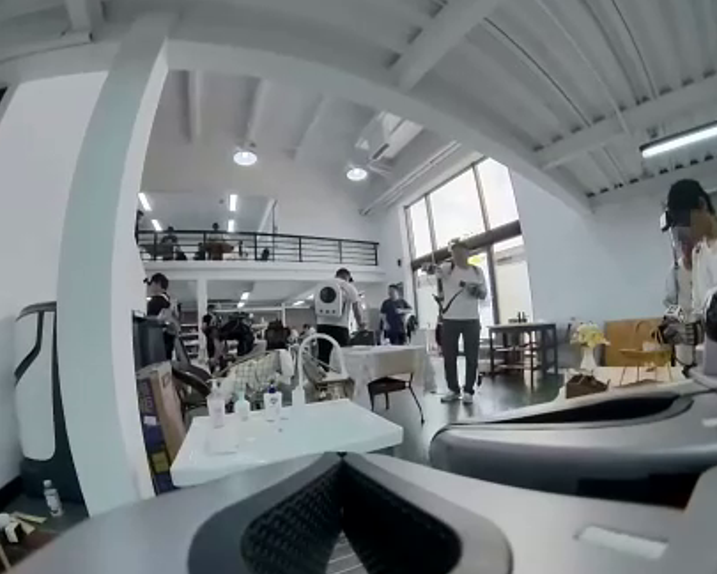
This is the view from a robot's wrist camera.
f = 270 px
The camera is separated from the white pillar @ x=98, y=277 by 0.73 m.
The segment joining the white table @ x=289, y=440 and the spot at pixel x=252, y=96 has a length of 7.08 m.
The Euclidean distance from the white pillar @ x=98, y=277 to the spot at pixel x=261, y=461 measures 0.88 m.
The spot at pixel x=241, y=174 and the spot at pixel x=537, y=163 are 6.80 m apart.
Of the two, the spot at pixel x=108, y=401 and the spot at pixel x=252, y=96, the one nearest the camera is the spot at pixel x=108, y=401.
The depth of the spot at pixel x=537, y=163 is 2.73 m.
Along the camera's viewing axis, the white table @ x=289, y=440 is 0.86 m out.
